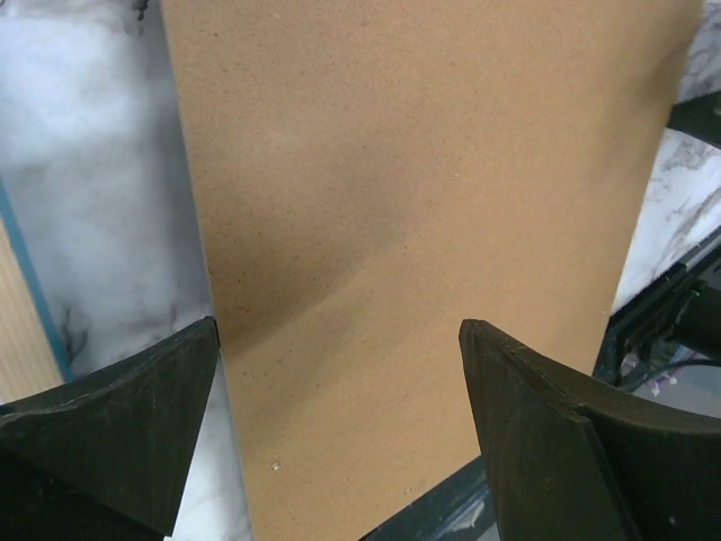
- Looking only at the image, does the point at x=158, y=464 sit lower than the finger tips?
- Yes
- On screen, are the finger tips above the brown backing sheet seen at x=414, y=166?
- No
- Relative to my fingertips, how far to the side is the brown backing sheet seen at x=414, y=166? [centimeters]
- Right by 2.7cm
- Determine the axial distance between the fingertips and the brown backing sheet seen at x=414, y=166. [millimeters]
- About 67mm
